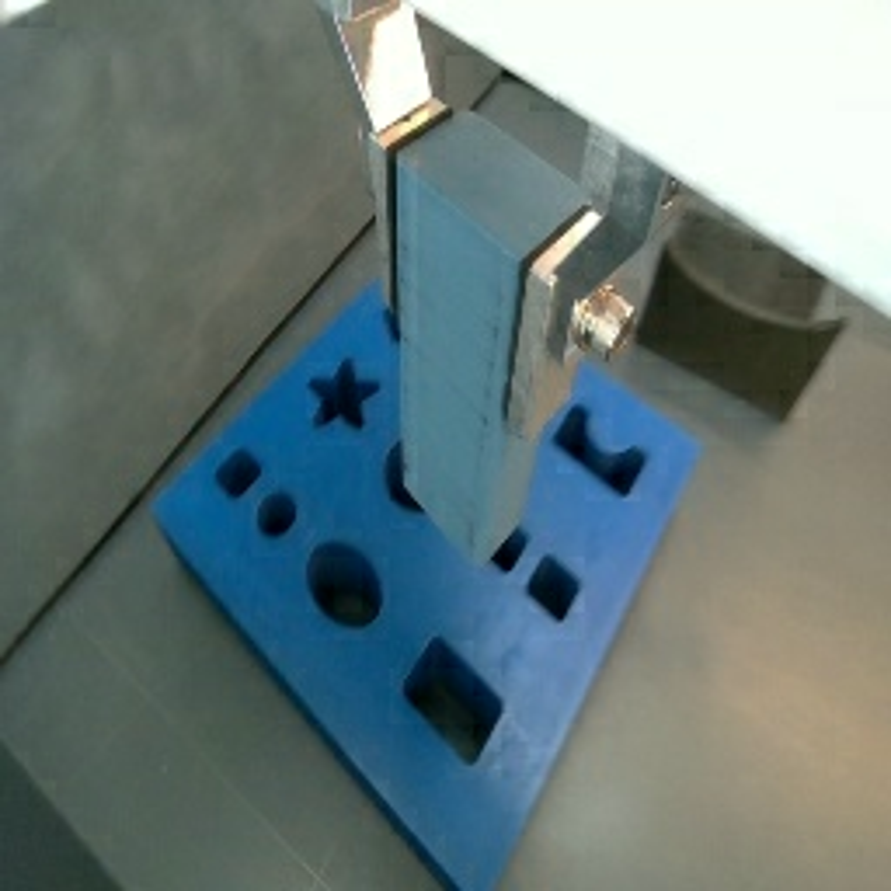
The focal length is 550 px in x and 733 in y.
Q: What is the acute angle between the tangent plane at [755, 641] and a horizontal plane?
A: 0°
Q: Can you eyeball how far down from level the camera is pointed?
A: 52°
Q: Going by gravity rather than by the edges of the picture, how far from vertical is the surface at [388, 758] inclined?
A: 89°
